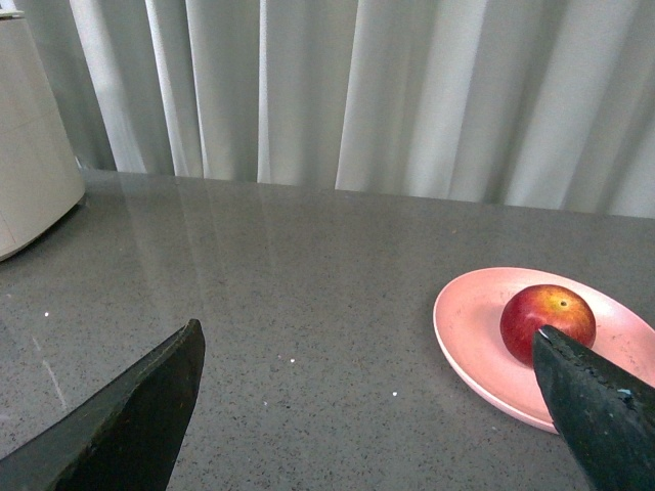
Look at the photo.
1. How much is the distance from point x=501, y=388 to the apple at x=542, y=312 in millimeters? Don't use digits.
seventy-nine millimetres
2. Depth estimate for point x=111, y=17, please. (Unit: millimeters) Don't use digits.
six hundred sixty-one millimetres
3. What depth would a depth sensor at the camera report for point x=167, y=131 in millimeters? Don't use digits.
seven hundred eighty-eight millimetres
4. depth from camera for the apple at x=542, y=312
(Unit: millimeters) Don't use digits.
three hundred seventy millimetres
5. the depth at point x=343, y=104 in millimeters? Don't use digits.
six hundred eighty-one millimetres
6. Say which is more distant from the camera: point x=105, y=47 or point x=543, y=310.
point x=105, y=47
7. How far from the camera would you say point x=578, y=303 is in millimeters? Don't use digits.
three hundred seventy-one millimetres
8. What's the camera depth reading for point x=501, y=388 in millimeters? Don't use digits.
three hundred seventy-three millimetres
